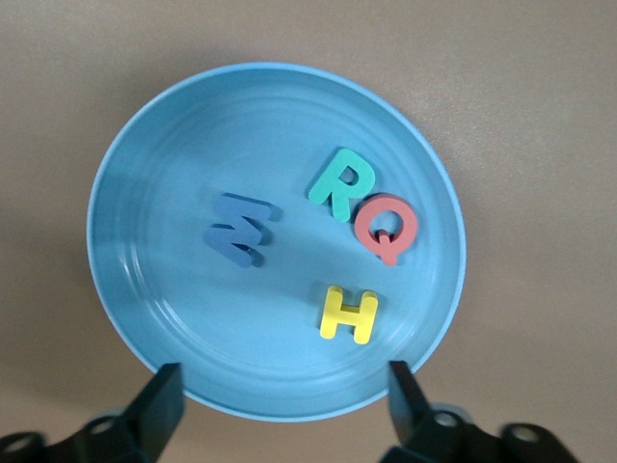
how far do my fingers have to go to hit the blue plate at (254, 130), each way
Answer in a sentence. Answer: Move 1.8 cm to the left, 10.9 cm up and 4.2 cm forward.
